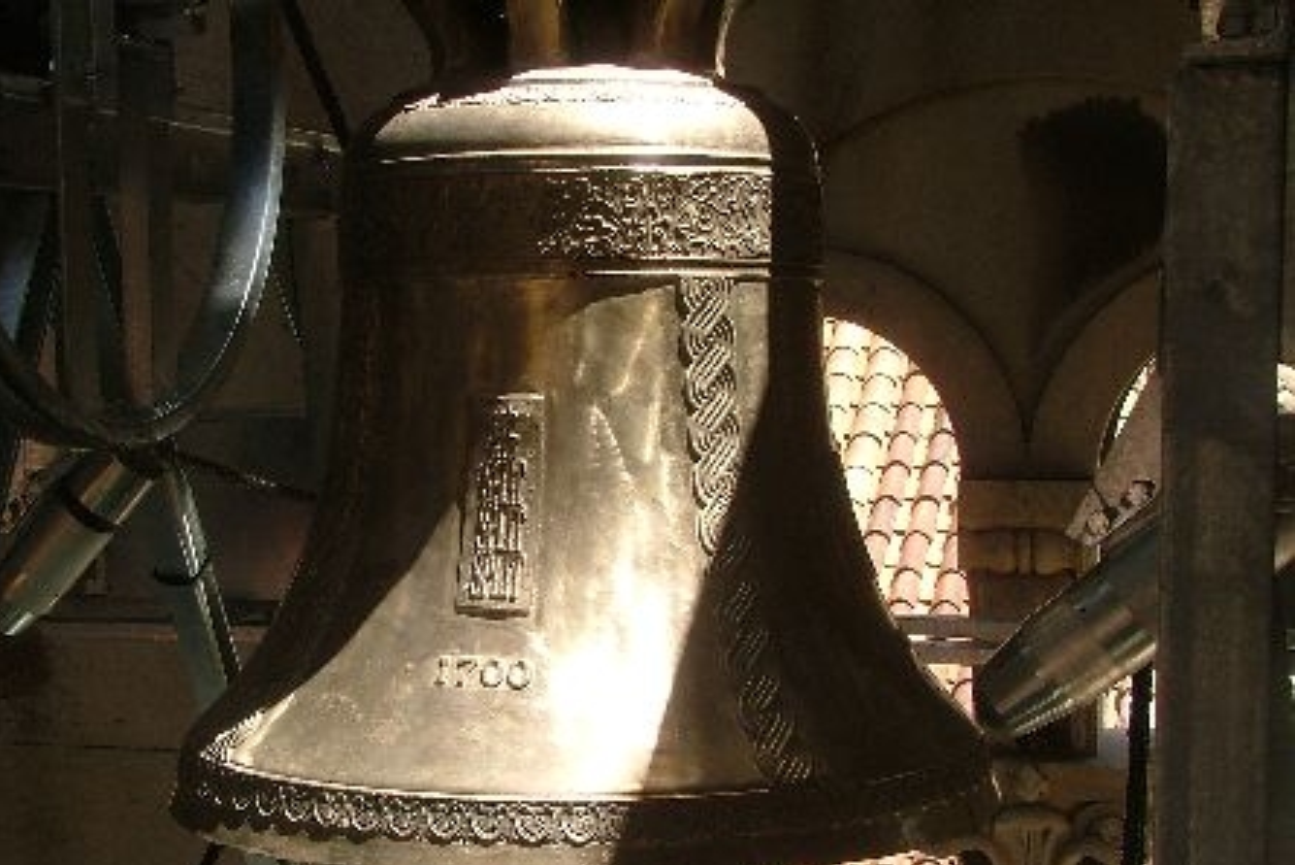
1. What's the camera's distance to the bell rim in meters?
around 4.20 m
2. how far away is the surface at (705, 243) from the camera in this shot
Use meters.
around 4.47 m
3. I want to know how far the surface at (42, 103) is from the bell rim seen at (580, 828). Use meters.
around 1.34 m
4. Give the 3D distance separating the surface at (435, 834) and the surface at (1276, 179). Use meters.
around 1.22 m
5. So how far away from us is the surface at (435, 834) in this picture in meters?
around 4.22 m
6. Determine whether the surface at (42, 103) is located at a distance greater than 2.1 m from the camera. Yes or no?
yes
